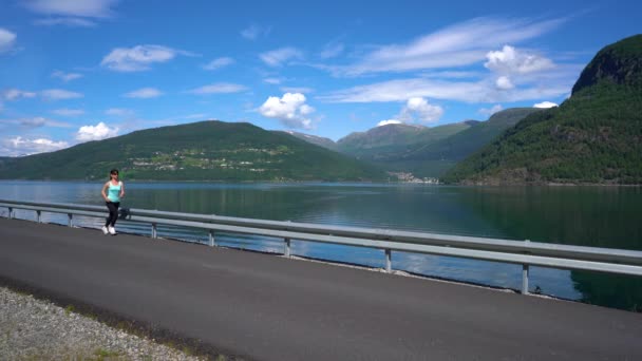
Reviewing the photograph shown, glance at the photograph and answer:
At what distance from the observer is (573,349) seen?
19.0ft

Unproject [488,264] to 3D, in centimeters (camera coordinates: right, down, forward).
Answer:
(586, 294, 1714)

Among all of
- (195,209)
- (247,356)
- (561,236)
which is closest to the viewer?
(247,356)

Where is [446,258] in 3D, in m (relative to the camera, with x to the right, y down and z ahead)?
(4.62, 2.87, 18.08)

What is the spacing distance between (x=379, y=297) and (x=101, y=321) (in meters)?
4.33

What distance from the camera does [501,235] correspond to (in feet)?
96.0

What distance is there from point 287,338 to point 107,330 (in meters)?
2.50

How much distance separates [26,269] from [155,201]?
177ft

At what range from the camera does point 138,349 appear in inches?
234

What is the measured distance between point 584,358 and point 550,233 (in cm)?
2708

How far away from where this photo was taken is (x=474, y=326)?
6656 millimetres

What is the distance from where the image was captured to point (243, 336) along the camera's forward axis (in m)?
6.28

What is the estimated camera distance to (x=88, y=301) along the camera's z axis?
8.01 meters

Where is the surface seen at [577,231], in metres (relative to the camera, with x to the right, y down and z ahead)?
(16.38, 3.28, 31.31)

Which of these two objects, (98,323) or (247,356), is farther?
(98,323)

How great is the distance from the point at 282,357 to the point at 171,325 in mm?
1969

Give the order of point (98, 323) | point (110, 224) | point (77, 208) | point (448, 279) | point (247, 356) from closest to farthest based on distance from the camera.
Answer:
point (247, 356)
point (98, 323)
point (448, 279)
point (110, 224)
point (77, 208)

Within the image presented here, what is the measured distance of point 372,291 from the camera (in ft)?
28.5

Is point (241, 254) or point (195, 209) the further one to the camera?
point (195, 209)

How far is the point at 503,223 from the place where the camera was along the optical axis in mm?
37406

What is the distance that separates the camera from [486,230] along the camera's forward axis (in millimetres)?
32188

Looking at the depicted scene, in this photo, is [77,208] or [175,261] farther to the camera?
[77,208]

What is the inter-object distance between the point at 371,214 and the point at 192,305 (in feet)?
124
